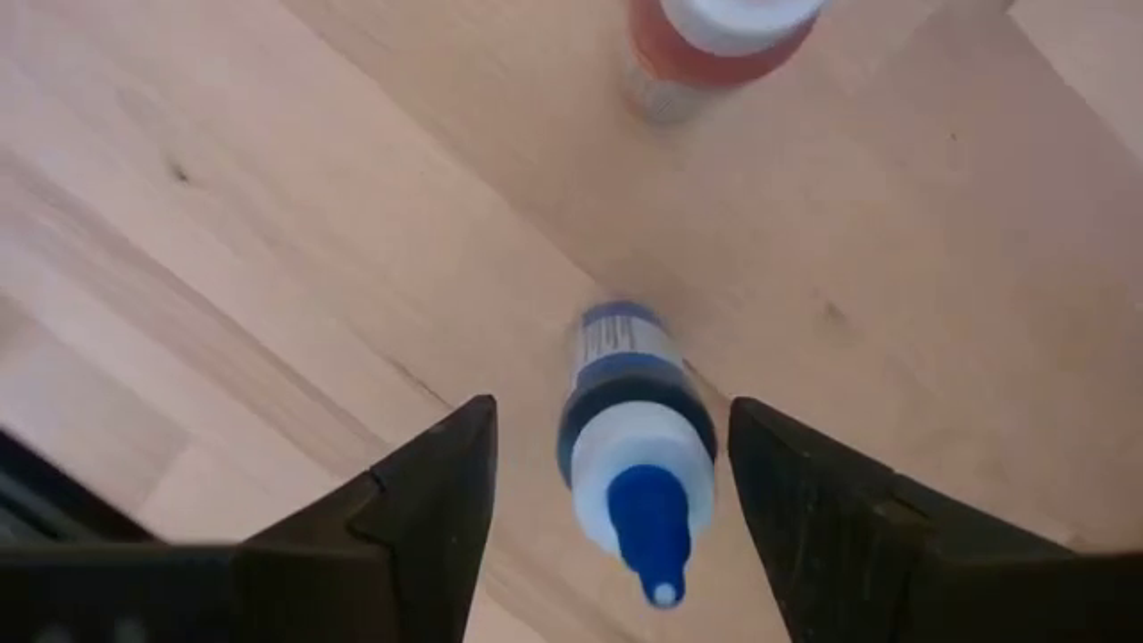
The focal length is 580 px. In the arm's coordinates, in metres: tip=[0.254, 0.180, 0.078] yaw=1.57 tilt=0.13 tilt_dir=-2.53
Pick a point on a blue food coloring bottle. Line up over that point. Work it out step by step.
Blue food coloring bottle: at (633, 456)
Spot straight below the gripper: (624, 421)
Offset right in the picture: about 0.001 m
Offset up in the picture: about -0.002 m
Picture right, in the arm's axes = (cos(yaw), sin(yaw)) = (cos(1.57), sin(1.57)) = (0.001, 1.000)
Picture up, in the arm's axes = (-sin(yaw), cos(yaw)) = (-1.000, 0.001)
Move = offset right * picture right + offset up * picture up = 0.001 * (0.001, 1.000) + (-0.002) * (-1.000, 0.001) = (0.002, 0.001) m
Target = tip + move = (0.254, 0.180) + (0.002, 0.001) = (0.256, 0.181) m
Length of the move = sqrt(0.002^2 + 0.001^2) = 0.002 m
Already lined up (within 0.02 m)? 0.002 < 0.02, so yes
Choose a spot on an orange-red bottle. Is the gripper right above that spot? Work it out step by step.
Orange-red bottle: at (717, 47)
Spot straight below the gripper: (624, 421)
Offset right in the picture: about 0.013 m
Offset up in the picture: about 0.065 m
Picture right, in the arm's axes = (cos(yaw), sin(yaw)) = (cos(1.57), sin(1.57)) = (0.001, 1.000)
Picture up, in the arm's axes = (-sin(yaw), cos(yaw)) = (-1.000, 0.001)
Move = offset right * picture right + offset up * picture up = 0.013 * (0.001, 1.000) + 0.065 * (-1.000, 0.001) = (-0.065, 0.013) m
Target = tip + move = (0.254, 0.180) + (-0.065, 0.013) = (0.189, 0.193) m
Length of the move = sqrt((-0.065)^2 + 0.013^2) = 0.066 m
Lined up (within 0.02 m)? 0.066 >= 0.02, so no
